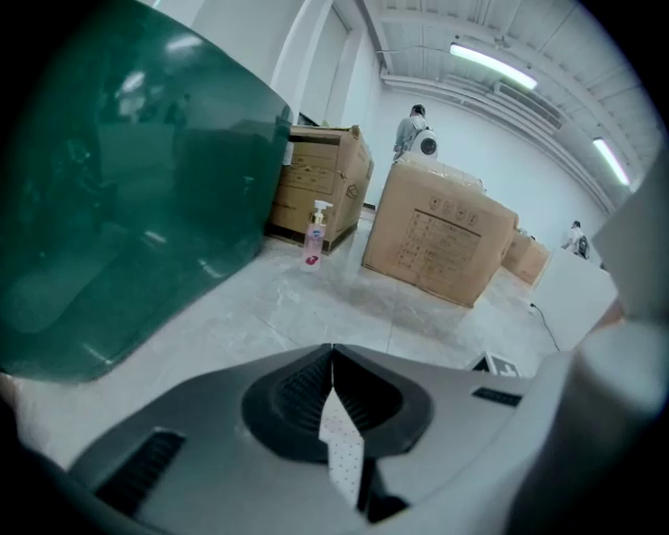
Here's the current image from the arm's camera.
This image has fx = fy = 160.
Is the distance from the camera to the point at column 338, row 139 greater than the distance to the point at column 291, row 215?

Nope

What's the depth of the point at column 382, row 260 in this frame? Give it in mm. Number only.

636

Depth comparison between the point at column 247, row 315 and the point at column 256, row 295: which is farther?

point at column 256, row 295

Checking: how far is the point at column 376, row 223 from my camera right now? Give it in mm. Number only.

581

What's the distance from my viewpoint to the point at column 201, row 286? Give it in mm. Number only.

324

Between the point at column 247, row 315 and the point at column 291, row 215, what's the distance? Give it in mm. Number only.

474

Distance of the point at column 382, row 260 relative to the point at column 376, row 223? Give it in mm. Number only.

157

Quick check: how far is the point at column 201, row 286 from the point at column 256, row 295? Give it in mm. Number only.

146

